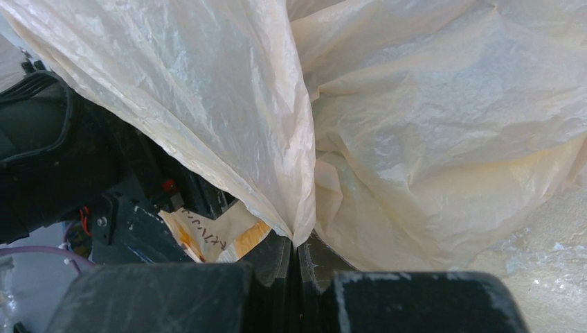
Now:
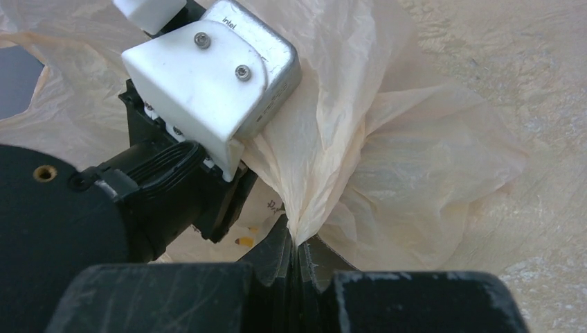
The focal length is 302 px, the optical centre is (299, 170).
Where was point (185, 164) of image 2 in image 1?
moved
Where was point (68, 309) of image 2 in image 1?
on the gripper
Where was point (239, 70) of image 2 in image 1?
moved
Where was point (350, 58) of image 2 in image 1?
out of view
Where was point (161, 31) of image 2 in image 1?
moved
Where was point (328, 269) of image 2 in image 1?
on the gripper
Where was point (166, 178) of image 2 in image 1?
moved
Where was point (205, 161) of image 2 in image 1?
moved
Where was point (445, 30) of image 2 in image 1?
out of view
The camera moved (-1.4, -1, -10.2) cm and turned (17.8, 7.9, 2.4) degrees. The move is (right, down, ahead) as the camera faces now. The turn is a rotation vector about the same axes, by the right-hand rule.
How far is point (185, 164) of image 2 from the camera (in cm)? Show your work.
Same point in image 1: it moved, so can't triangulate
Depth by eye ≈ 14.4 cm
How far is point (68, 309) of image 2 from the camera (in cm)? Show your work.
Same point in image 1: it moves with the camera, so can't triangulate
Depth by eye ≈ 3.1 cm
